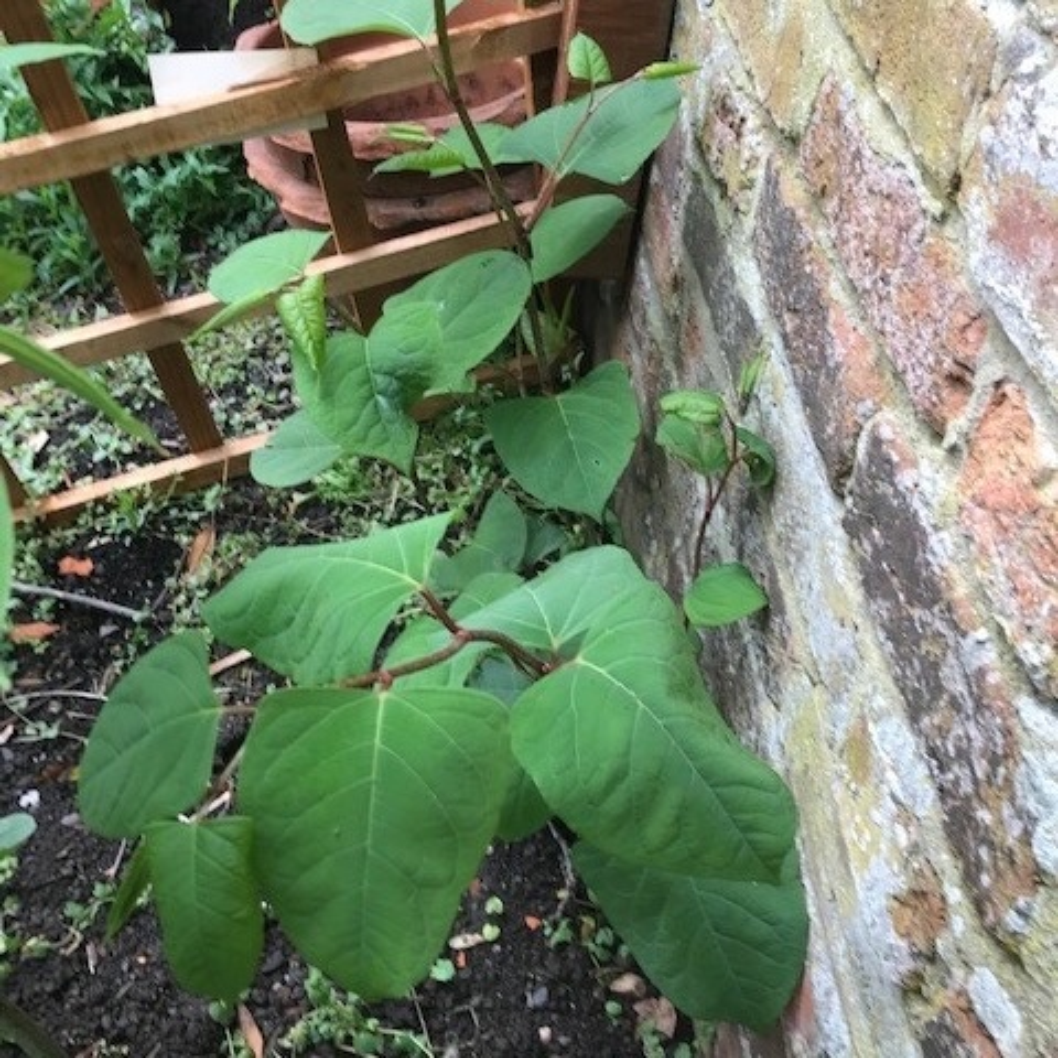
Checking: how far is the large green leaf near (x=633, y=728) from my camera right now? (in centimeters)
62.8cm.
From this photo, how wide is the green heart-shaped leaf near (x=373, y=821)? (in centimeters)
10.2cm.
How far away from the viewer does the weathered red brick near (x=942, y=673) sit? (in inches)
23.5in.
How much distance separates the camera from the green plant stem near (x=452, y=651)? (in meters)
0.639m.
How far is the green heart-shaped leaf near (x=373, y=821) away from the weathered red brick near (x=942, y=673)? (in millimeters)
201mm.
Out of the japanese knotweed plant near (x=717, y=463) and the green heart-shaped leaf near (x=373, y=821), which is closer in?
The green heart-shaped leaf.
